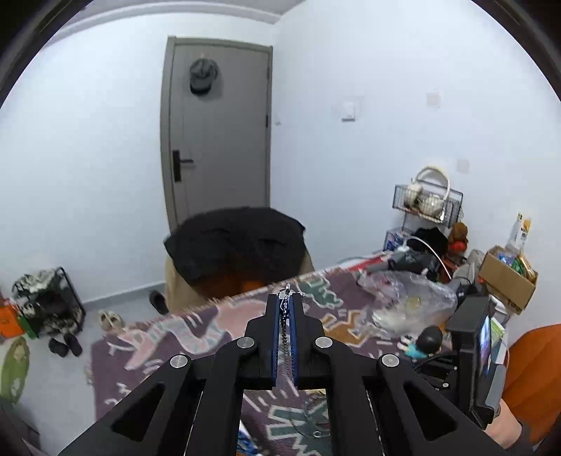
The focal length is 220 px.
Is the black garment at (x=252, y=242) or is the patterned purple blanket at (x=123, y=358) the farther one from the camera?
The black garment.
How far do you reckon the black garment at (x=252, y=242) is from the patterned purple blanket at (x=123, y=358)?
Around 0.523 m.
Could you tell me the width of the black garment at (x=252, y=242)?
Around 0.230 m.
